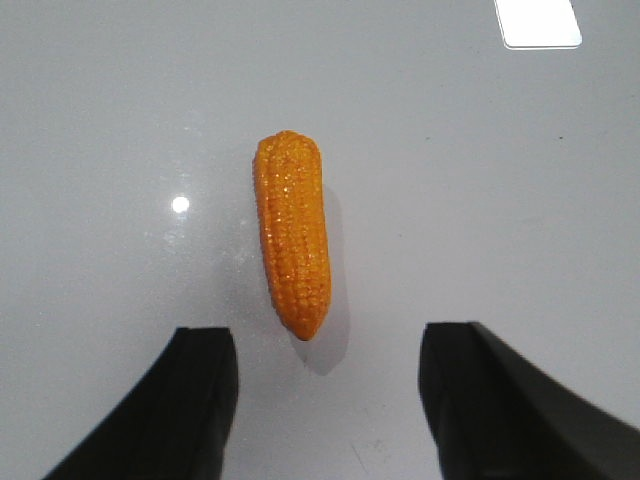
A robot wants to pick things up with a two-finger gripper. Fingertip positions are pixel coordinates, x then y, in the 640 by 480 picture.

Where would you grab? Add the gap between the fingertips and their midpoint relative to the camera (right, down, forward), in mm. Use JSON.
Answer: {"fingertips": [[245, 245], [341, 232]], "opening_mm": 63, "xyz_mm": [-15, 7, 319]}

